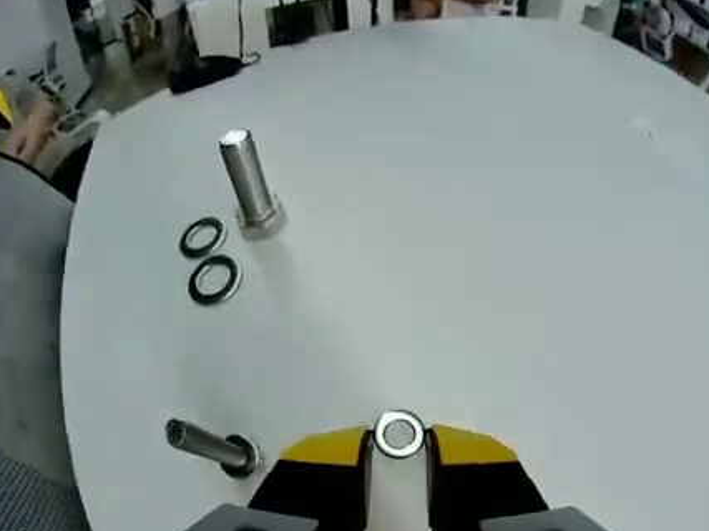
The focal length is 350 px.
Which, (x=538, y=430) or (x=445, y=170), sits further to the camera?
(x=445, y=170)

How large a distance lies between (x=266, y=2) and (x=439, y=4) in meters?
1.200

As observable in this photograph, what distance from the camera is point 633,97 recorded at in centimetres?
36.2

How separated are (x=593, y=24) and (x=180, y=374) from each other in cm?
441.0

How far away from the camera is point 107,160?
1.104 feet

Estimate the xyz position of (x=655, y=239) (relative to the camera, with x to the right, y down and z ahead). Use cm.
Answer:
(22.3, -2.2, 19.3)

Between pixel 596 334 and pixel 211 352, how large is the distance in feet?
0.684

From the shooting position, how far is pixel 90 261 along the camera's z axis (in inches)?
9.04

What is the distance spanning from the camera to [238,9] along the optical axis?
165.1 cm

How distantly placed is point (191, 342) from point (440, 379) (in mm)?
133

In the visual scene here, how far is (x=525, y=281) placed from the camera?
18.3 cm

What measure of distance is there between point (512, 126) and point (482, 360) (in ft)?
0.767

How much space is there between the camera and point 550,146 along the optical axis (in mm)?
266

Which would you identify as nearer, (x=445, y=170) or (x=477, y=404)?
(x=477, y=404)

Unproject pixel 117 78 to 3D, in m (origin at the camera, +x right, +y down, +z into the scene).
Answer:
(-3.292, -2.540, 3.496)

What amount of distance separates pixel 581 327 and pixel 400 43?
48.3 centimetres

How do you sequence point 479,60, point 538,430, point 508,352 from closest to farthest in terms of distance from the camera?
point 538,430, point 508,352, point 479,60

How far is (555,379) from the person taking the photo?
146mm

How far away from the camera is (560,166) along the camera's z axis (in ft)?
0.809

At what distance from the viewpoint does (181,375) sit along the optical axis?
166 mm

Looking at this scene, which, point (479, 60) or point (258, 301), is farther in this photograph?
point (479, 60)

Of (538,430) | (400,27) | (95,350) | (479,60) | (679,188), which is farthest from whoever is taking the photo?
(400,27)

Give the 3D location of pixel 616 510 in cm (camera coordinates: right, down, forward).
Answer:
(11.8, 11.3, 9.8)
